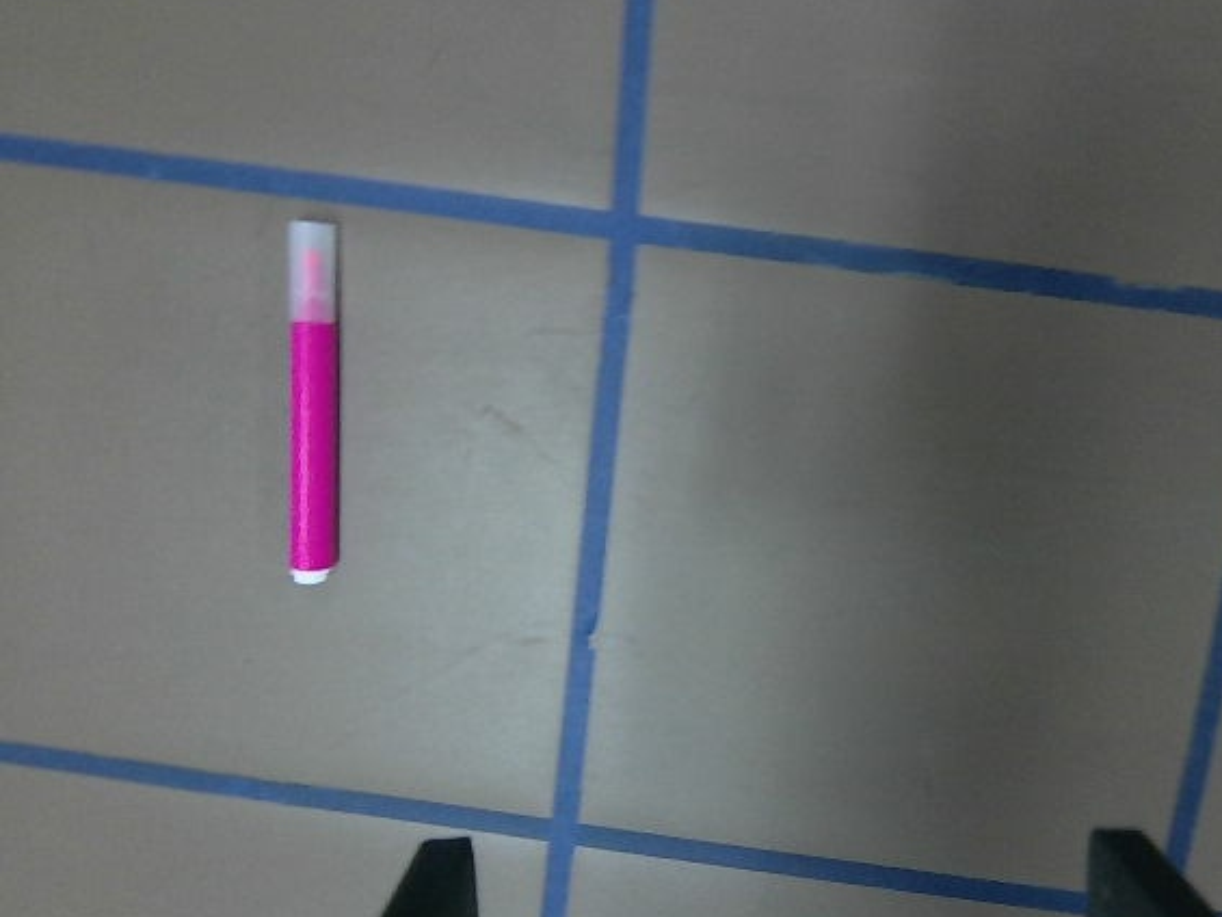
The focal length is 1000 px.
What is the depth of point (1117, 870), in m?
0.134
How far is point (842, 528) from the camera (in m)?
0.379
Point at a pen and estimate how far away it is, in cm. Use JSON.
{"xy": [314, 405], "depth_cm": 36.5}
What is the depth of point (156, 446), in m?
0.378
